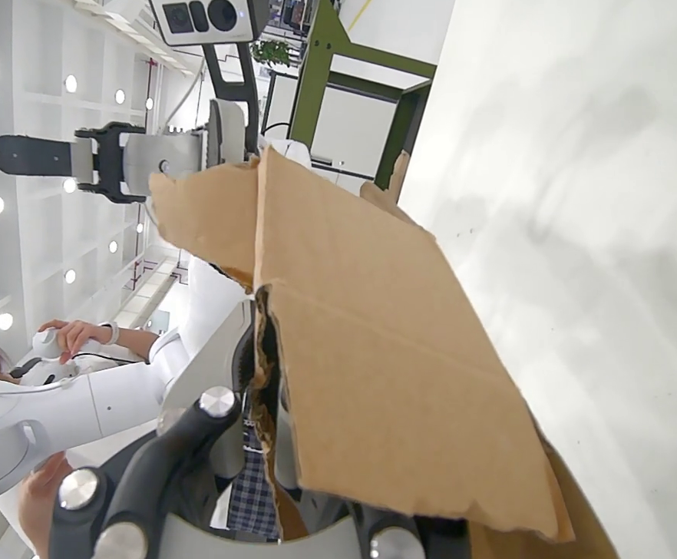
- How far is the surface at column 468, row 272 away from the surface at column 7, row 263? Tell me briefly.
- My estimate is 557.7 cm.
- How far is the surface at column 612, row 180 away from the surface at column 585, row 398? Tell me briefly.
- My estimate is 14.0 cm.
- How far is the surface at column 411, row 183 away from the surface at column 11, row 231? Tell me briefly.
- My estimate is 533.5 cm.
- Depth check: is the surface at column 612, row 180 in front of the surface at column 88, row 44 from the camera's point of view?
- yes
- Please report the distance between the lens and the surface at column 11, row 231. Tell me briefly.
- The camera is 387.6 cm from the surface at column 11, row 231.
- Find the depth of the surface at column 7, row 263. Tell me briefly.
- Roughly 392.4 cm.
